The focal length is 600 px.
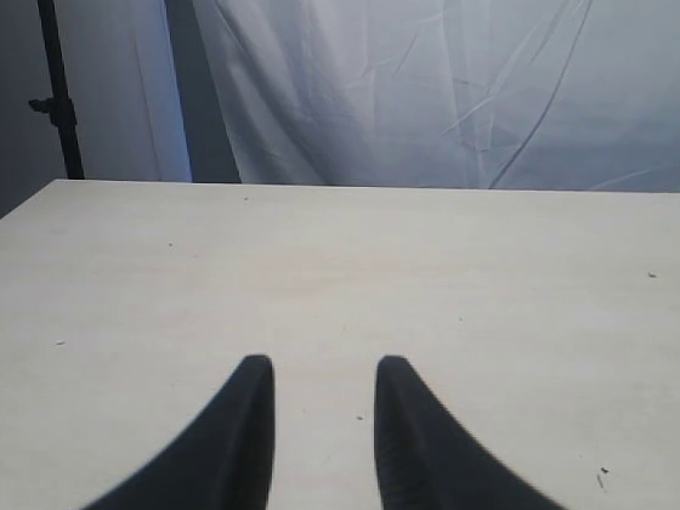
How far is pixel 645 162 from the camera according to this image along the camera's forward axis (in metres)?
0.71

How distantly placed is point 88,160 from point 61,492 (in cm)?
68.7

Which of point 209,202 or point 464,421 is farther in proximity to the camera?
point 209,202

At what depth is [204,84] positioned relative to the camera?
2.750 ft

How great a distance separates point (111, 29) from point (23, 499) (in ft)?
2.29

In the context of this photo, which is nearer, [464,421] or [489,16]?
[464,421]

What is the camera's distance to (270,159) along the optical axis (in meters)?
0.83

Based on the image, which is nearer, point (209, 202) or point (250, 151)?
point (209, 202)

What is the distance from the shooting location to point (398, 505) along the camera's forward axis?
0.09 meters

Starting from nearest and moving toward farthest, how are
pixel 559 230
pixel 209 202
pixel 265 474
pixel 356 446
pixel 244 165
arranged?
pixel 265 474, pixel 356 446, pixel 559 230, pixel 209 202, pixel 244 165

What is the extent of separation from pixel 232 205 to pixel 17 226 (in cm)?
20.1

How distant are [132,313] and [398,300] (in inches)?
7.78

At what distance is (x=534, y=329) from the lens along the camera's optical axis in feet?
1.39

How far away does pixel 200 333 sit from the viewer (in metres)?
0.42

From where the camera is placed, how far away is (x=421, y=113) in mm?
724

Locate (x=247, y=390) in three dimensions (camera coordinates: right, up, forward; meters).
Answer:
(-0.015, -0.022, 0.098)

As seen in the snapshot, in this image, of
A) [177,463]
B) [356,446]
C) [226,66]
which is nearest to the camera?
[177,463]

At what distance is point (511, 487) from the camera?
2.95 inches

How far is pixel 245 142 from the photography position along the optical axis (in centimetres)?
84.0

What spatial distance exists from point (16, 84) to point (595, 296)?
813 mm

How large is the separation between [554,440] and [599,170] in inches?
18.75

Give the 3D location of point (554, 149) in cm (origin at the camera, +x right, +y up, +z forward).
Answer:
(25.5, 12.5, 72.1)

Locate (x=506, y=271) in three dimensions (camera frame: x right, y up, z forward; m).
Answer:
(0.134, -0.013, 0.489)
